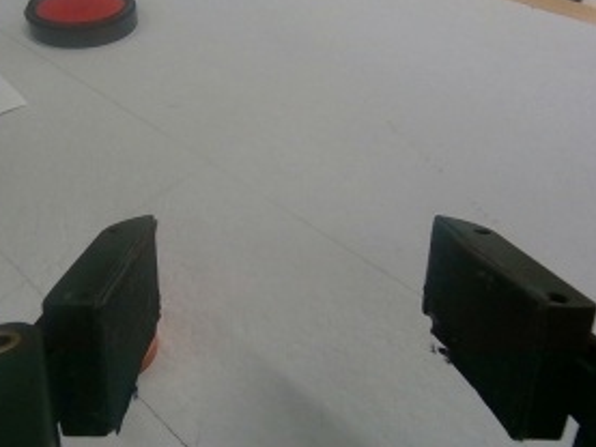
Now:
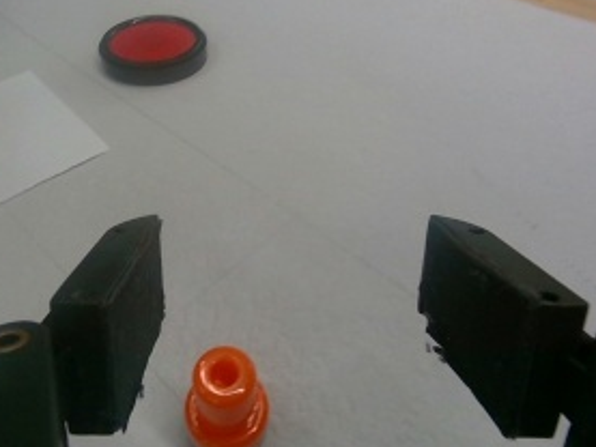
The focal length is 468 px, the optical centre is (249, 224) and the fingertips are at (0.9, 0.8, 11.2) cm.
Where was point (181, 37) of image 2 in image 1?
[110, 2]
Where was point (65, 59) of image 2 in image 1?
out of view
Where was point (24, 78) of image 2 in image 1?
out of view
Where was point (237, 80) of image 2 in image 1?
[166, 43]
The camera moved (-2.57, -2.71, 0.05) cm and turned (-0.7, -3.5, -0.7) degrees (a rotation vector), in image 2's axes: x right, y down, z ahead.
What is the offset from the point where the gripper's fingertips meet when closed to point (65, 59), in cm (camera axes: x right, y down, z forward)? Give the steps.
Same point in image 1: out of view, so can't triangulate
Depth ≈ 30.9 cm
Right of the camera = (x - centre x) · depth / focal length = (65 - 249) · 30.9 / 468 = -12.1 cm
Down from the camera = (y - centre y) · depth / focal length = (59 - 224) · 30.9 / 468 = -10.9 cm
From the fingertips = (right, down, depth) - fingertips = (-12.1, -10.9, 30.9) - (0.9, 0.8, 11.2) = (-13.0, -11.7, 19.7) cm
Would closing now pinch that exact spot? no
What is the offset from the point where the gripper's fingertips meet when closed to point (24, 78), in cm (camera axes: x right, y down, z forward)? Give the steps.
Same point in image 1: out of view, so can't triangulate
Depth ≈ 29.4 cm
Right of the camera = (x - centre x) · depth / focal length = (24 - 249) · 29.4 / 468 = -14.1 cm
Down from the camera = (y - centre y) · depth / focal length = (78 - 224) · 29.4 / 468 = -9.2 cm
From the fingertips = (right, down, depth) - fingertips = (-14.1, -9.2, 29.4) - (0.9, 0.8, 11.2) = (-15.0, -10.0, 18.2) cm
Would closing now pinch that exact spot? no
